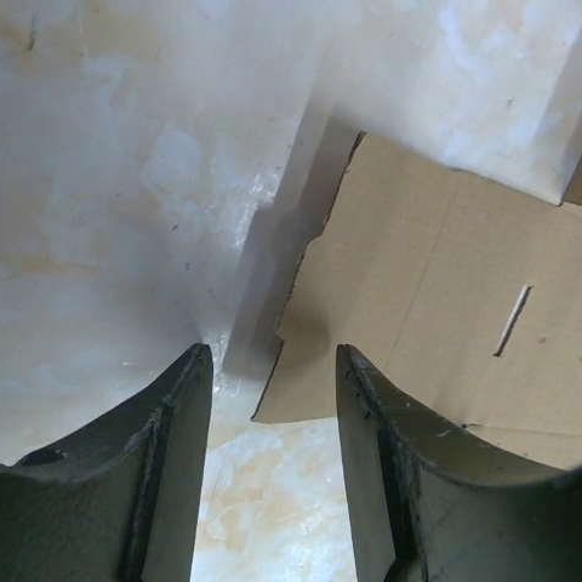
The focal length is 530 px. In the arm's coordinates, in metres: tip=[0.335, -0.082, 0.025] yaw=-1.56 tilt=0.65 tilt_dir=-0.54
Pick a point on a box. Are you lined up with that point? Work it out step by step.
Box: at (569, 321)
Going straight down, the gripper lands at: (257, 342)
Gap right in the image ≈ 0.138 m
Gap up in the image ≈ -0.013 m, ignoring height (the point only appears above the landing spot because of the viewpoint)
Image right, in the arm's axes = (cos(yaw), sin(yaw)) = (cos(-1.56), sin(-1.56)) = (0.011, -1.000)
Image up, in the arm's axes = (-sin(yaw), cos(yaw)) = (1.000, 0.011)
Move = gap right × image right + gap up × image up = 0.138 × (0.011, -1.000) + (-0.013) × (1.000, 0.011) = (-0.011, -0.138) m
New position = tip + move = (0.335, -0.082) + (-0.011, -0.138) = (0.324, -0.220) m
Distance to move = √((-0.011)² + (-0.138)²) = 0.138 m
Lined up (within 0.02 m)? 0.138 ≥ 0.02, so no
